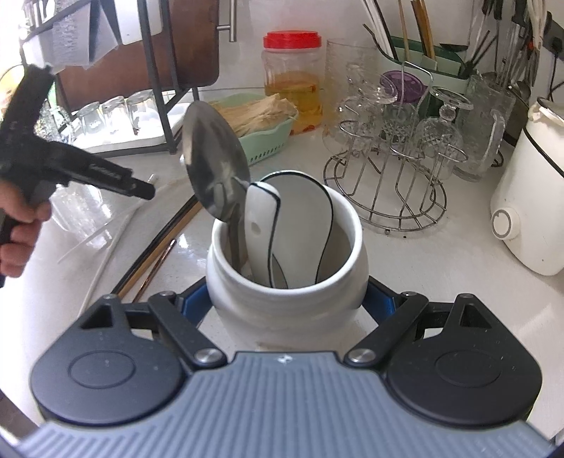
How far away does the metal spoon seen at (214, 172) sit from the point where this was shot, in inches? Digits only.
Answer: 3.8
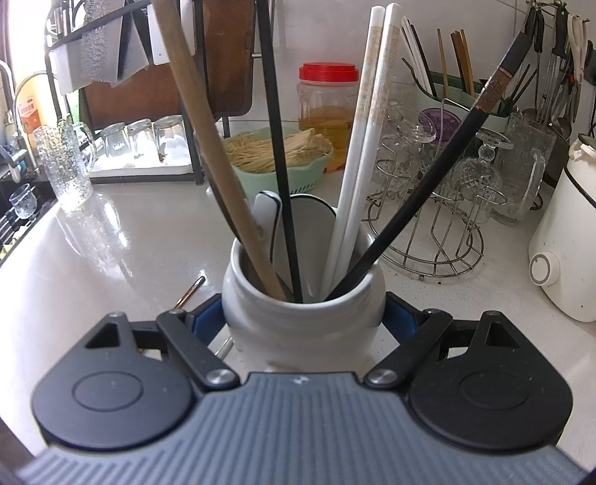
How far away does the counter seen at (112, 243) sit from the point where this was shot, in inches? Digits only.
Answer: 12.0
